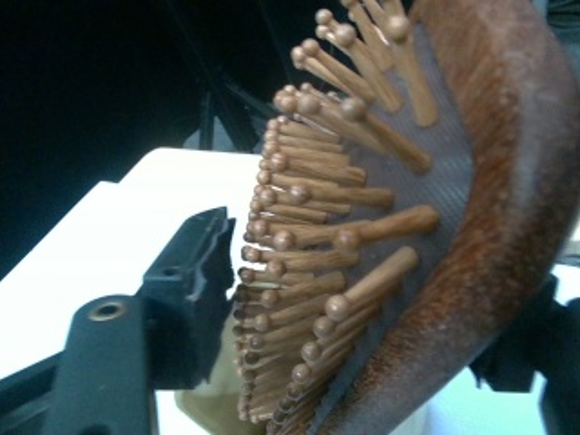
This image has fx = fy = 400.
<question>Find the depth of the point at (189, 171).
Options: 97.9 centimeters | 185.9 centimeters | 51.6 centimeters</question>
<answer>51.6 centimeters</answer>
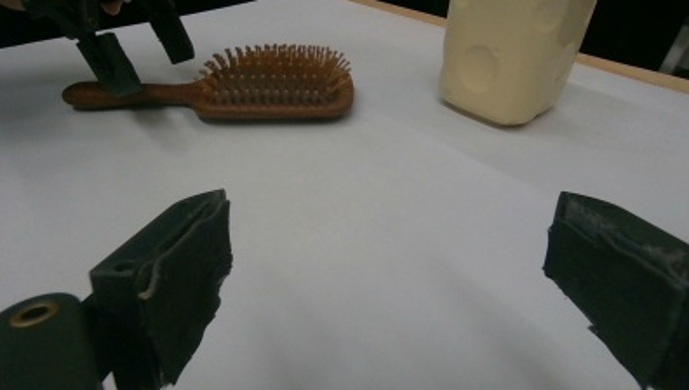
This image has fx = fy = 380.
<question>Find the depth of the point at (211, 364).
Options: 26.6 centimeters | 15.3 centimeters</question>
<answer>15.3 centimeters</answer>
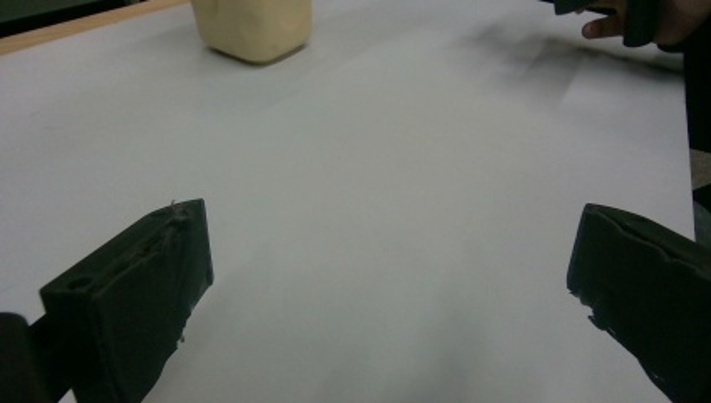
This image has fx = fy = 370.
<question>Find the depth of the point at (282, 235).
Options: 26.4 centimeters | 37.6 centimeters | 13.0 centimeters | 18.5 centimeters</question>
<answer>18.5 centimeters</answer>
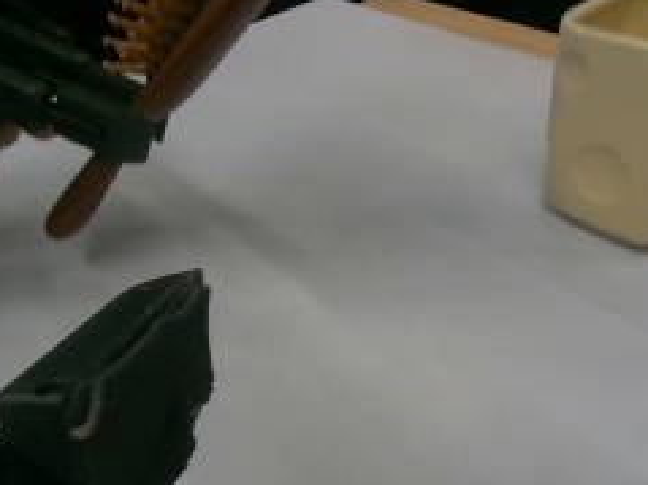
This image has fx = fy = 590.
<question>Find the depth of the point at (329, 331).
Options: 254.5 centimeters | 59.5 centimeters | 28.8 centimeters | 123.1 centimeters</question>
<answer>28.8 centimeters</answer>
